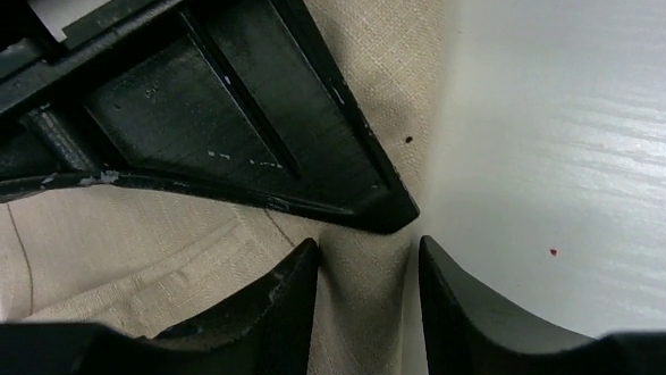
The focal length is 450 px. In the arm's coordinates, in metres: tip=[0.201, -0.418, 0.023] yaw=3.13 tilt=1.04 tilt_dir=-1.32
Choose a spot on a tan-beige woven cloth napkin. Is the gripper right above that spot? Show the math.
Tan-beige woven cloth napkin: at (132, 260)
Spot straight below the gripper: (364, 247)
Gap right in the image ≈ -0.124 m
Gap up in the image ≈ -0.006 m
Image right, in the arm's axes = (cos(yaw), sin(yaw)) = (cos(3.13), sin(3.13)) = (-1.000, 0.012)
Image up, in the arm's axes = (-sin(yaw), cos(yaw)) = (-0.012, -1.000)
Move = gap right × image right + gap up × image up = -0.124 × (-1.000, 0.012) + (-0.006) × (-0.012, -1.000) = (0.124, 0.005) m
New position = tip + move = (0.201, -0.418) + (0.124, 0.005) = (0.325, -0.413) m
Distance to move = √(0.124² + 0.005²) = 0.124 m
Lined up (within 0.02 m)? 0.124 ≥ 0.02, so no
